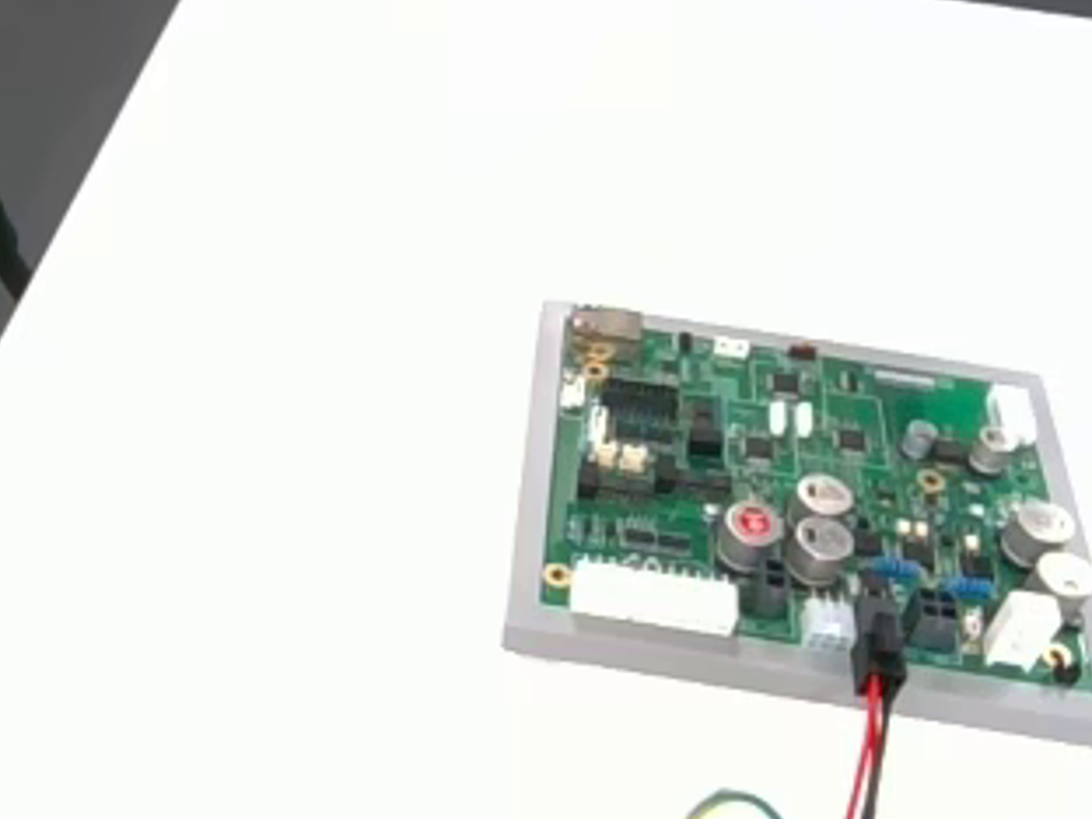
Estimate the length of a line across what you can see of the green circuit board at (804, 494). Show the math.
Real size: about 15.9 cm
Opposite edges: (555, 452), (1017, 531)
Size in the image = sqrt((1017 - 555)^2 + (531 - 452)^2) = 469 px
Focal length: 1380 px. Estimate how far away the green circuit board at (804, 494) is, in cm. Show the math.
Distance from the camera = focal length * real size / size in the image = 1380 * 15.9 / 469 = 46.8 cm
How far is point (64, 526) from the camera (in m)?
0.64
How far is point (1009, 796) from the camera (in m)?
0.46
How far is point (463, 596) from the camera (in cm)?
61.7
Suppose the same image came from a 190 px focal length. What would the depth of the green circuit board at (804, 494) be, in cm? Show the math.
Distance from the camera = focal length * real size / size in the image = 190 * 15.9 / 469 = 6.4 cm
